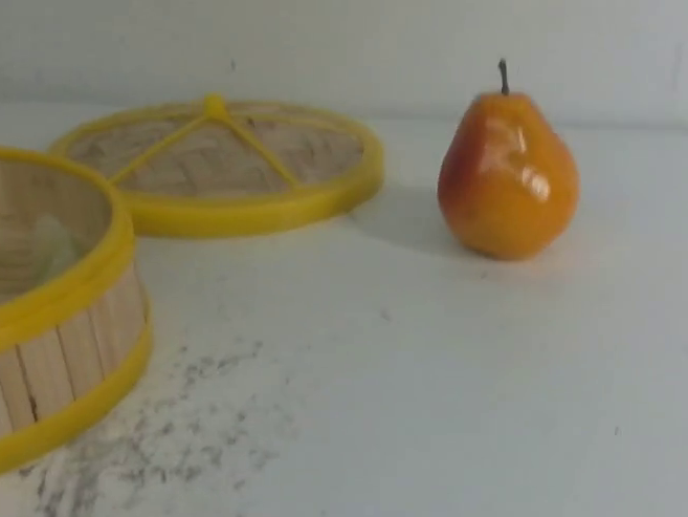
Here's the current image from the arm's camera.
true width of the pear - 7.2 cm
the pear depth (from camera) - 48.4 cm
